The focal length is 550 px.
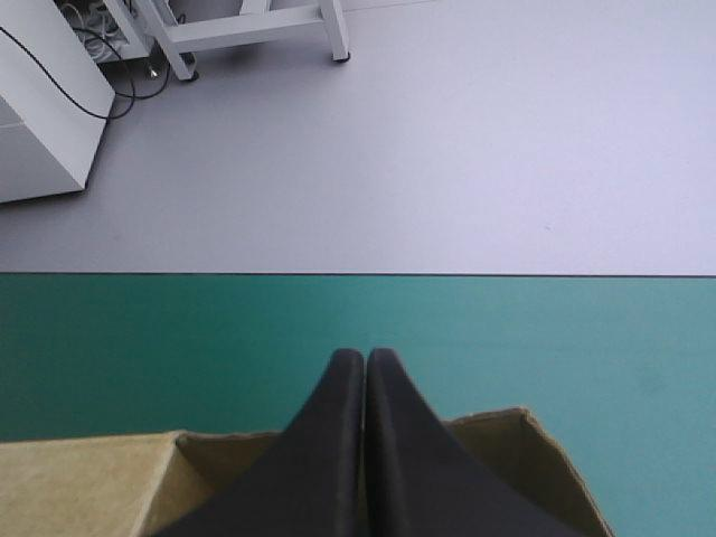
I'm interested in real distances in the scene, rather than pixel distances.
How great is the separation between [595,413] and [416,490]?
0.980ft

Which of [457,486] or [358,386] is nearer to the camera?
[457,486]

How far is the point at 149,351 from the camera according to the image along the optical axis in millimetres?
405

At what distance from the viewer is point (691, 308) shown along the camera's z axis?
0.355 meters

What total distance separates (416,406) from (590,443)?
0.272 metres

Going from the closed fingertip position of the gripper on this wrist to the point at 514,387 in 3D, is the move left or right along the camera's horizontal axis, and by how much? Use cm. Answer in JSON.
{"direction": "right", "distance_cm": 9.6}

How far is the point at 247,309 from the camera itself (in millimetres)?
411

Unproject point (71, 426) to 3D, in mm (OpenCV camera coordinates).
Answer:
(-195, 126, 380)

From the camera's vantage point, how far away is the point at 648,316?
35.7 cm

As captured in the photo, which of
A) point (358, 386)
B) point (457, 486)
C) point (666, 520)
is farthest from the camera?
point (666, 520)

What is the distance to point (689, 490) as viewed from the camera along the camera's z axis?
0.297 metres

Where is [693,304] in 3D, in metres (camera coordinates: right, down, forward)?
(0.215, 0.040, 0.357)

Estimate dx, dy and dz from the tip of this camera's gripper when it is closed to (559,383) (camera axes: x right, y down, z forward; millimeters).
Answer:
(123, 54, 219)

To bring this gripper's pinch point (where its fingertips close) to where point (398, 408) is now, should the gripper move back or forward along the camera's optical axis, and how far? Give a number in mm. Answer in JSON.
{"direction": "back", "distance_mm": 31}

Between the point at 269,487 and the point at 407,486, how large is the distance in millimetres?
17

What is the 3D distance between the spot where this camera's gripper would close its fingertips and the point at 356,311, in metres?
0.273

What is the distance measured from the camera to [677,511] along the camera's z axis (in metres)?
0.292

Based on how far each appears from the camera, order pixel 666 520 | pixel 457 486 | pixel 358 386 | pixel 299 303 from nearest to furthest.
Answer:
1. pixel 457 486
2. pixel 358 386
3. pixel 666 520
4. pixel 299 303

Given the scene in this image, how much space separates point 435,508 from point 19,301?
0.480 metres

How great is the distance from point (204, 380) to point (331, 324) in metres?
0.096

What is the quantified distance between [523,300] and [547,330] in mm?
26

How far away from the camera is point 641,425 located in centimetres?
31.9

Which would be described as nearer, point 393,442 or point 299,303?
point 393,442

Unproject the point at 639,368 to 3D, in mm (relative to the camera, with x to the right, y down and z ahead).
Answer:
(171, 77, 338)

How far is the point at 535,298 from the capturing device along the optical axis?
37.7cm

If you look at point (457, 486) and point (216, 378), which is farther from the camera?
point (216, 378)

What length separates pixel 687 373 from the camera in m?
0.332
